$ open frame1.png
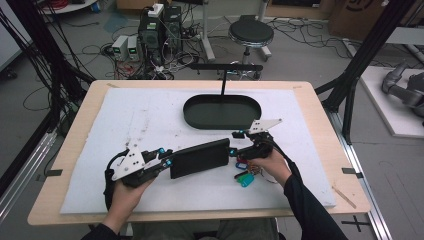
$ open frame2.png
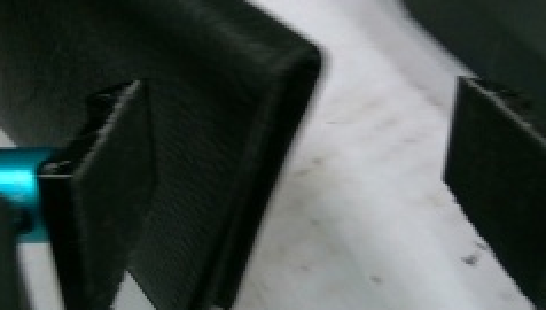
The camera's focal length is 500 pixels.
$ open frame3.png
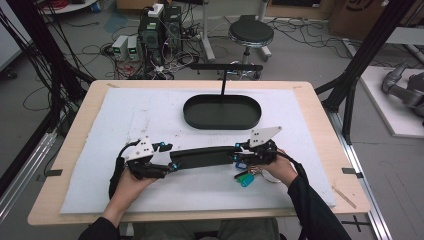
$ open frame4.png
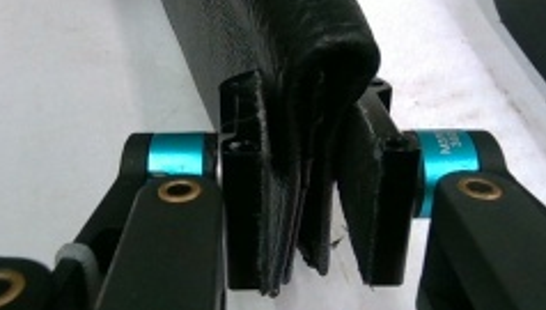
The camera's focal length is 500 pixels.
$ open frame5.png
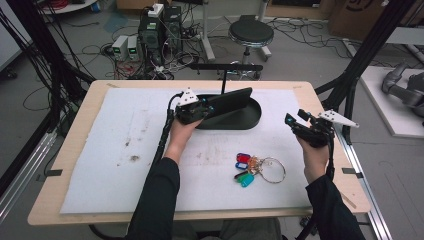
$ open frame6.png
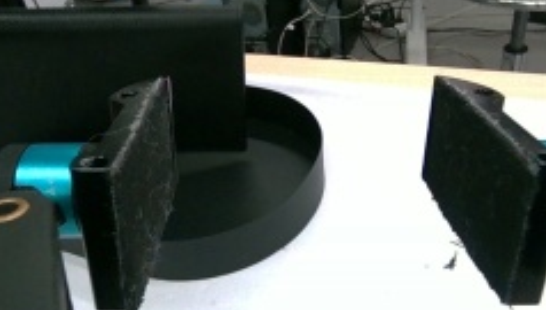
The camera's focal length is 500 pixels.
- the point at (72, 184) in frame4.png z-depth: 16.6 centimetres.
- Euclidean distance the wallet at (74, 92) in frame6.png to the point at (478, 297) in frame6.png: 24.4 centimetres.
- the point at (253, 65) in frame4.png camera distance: 10.3 centimetres.
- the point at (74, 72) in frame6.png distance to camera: 28.6 centimetres.
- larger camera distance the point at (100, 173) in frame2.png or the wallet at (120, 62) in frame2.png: The wallet at (120, 62) in frame2.png.
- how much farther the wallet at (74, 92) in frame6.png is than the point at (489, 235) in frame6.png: 20.4 centimetres.
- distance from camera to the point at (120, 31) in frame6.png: 27.5 centimetres.
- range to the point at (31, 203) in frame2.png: 7.3 centimetres.
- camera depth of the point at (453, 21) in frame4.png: 23.6 centimetres.
